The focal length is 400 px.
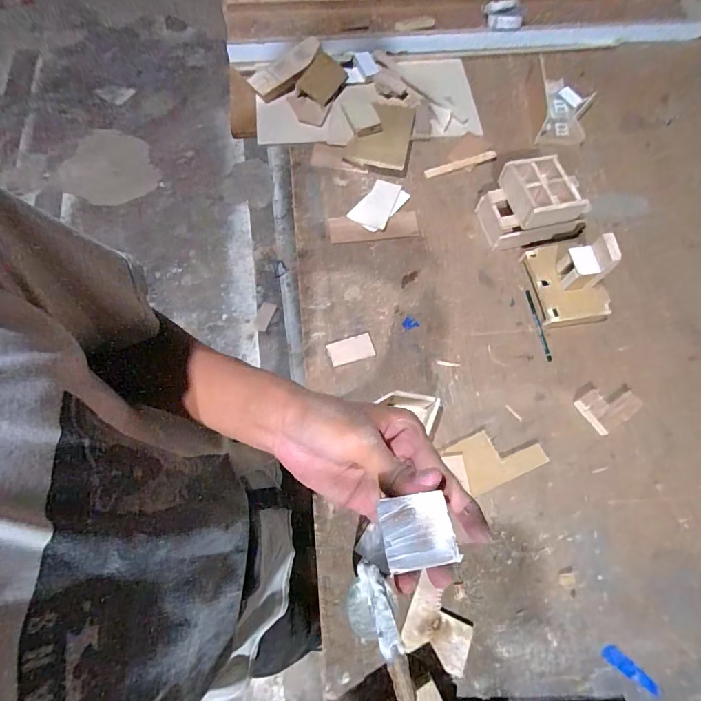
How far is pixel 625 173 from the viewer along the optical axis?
84.4cm

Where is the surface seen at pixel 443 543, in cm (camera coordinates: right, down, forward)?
(4.7, 9.8, 20.5)

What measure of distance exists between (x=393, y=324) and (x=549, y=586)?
462 mm

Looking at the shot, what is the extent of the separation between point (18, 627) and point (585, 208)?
2.873ft

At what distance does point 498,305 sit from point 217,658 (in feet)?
2.18

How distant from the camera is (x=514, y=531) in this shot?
1.990 feet

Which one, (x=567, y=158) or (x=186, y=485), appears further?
(x=567, y=158)

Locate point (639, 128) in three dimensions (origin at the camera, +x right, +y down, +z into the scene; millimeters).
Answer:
(636, -489, 891)

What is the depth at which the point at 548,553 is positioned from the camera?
597 millimetres

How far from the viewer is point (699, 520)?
1.993 feet

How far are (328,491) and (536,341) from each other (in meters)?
0.58

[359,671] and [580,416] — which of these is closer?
[359,671]

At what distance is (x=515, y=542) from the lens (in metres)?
0.60

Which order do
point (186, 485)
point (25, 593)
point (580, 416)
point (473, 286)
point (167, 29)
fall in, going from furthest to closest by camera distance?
point (167, 29)
point (473, 286)
point (580, 416)
point (186, 485)
point (25, 593)

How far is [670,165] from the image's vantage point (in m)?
0.86

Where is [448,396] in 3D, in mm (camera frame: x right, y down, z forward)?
(165, 77, 682)

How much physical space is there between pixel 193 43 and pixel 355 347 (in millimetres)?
2075

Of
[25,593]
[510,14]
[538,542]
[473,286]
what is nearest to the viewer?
[25,593]

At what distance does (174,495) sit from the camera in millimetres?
287

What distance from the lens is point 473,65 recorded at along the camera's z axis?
3.282ft

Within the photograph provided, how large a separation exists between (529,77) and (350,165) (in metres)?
0.46

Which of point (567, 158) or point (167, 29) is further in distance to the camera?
point (167, 29)

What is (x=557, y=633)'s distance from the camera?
56.1 centimetres
